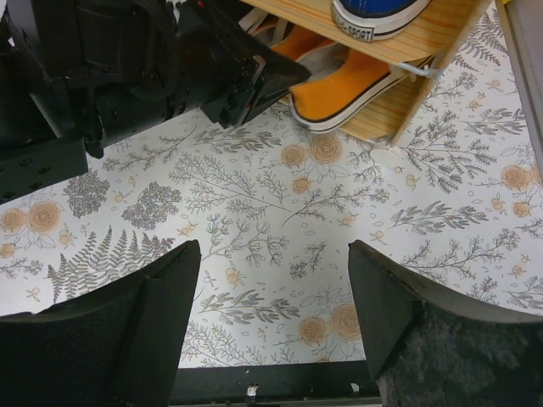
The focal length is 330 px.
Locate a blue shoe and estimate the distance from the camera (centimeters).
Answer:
[377, 15], 22.9 centimeters

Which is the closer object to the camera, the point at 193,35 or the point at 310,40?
the point at 193,35

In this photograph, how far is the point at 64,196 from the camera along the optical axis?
1.354 ft

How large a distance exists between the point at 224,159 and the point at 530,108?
15.01 inches

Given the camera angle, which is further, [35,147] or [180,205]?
[180,205]

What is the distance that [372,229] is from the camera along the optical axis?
38.0cm

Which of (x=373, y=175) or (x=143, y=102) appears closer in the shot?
(x=143, y=102)

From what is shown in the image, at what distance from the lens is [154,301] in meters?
0.095

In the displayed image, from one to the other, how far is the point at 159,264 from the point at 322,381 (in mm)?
313

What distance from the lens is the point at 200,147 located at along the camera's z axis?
416 mm

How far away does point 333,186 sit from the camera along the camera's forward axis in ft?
1.294

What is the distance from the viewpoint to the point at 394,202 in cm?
38.6

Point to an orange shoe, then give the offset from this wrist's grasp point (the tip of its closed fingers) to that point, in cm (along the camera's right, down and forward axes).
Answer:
[349,83], offset (7.3, -13.8, 16.9)

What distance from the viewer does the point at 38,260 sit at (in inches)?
15.58

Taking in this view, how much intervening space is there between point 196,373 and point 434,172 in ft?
1.167

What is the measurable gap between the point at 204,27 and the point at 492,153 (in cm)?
35.1

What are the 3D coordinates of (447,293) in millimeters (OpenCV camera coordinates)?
(45, 23, 86)

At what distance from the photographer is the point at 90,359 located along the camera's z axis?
6.3cm

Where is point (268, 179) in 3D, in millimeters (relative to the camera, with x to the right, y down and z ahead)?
(-7, -34, 401)
